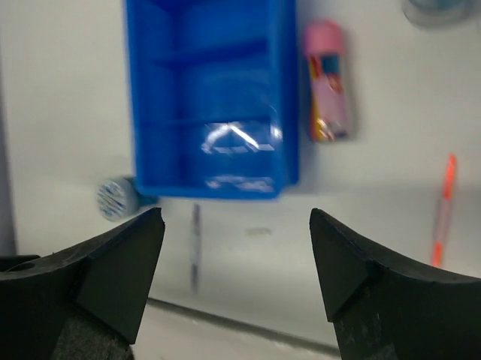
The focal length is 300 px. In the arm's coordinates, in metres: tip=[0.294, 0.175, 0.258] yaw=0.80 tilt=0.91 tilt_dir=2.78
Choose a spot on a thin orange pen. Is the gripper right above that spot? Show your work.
Thin orange pen: pixel (441, 230)
Going straight down, the gripper lands at: (331, 183)
Offset right in the image ≈ 0.116 m
Offset up in the image ≈ -0.046 m
Image right, in the arm's axes = (cos(yaw), sin(yaw)) = (cos(0.80), sin(0.80)) = (0.697, 0.717)
Image up, in the arm's axes = (-sin(yaw), cos(yaw)) = (-0.717, 0.697)
Move = offset right × image right + offset up × image up = 0.116 × (0.697, 0.717) + (-0.046) × (-0.717, 0.697) = (0.114, 0.051) m
New position = tip + move = (0.294, 0.175) + (0.114, 0.051) = (0.408, 0.226) m
Length of the move = √(0.114² + 0.051²) = 0.125 m
Lined up (within 0.02 m)? 0.125 ≥ 0.02, so no
